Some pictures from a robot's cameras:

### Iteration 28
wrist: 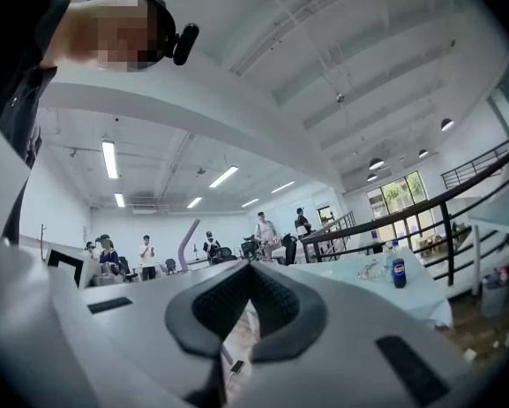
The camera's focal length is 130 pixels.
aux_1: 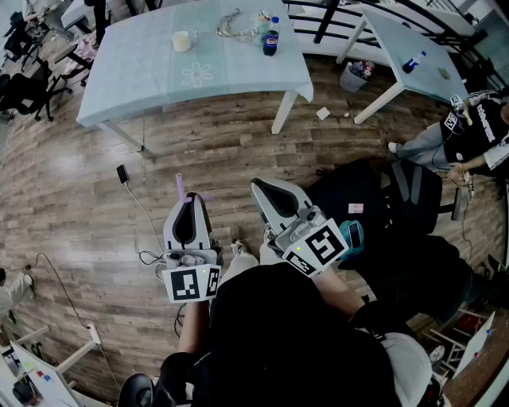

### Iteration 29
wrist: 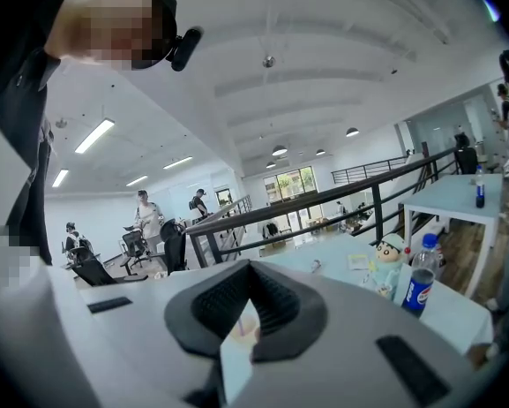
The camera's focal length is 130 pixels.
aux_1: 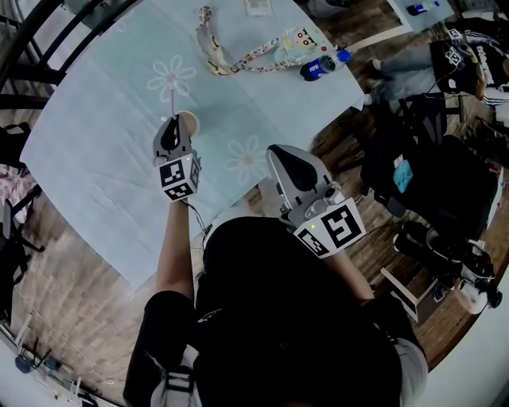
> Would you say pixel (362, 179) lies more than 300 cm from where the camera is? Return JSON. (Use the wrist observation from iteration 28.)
{"value": true}
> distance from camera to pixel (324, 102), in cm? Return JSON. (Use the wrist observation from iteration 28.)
{"value_cm": 260}
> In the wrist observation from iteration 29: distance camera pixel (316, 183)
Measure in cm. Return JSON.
{"value_cm": 673}
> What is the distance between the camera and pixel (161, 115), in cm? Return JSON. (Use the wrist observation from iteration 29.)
{"value_cm": 256}
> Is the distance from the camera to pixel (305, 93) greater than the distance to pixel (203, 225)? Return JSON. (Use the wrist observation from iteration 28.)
{"value": false}
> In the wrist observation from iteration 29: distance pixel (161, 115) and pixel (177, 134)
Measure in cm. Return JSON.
{"value_cm": 119}
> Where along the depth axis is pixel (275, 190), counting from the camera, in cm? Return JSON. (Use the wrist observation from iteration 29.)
{"value_cm": 680}
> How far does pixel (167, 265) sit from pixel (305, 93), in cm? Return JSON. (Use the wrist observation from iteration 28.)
{"value_cm": 723}
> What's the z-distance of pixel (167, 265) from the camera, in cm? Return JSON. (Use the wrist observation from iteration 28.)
{"value_cm": 468}
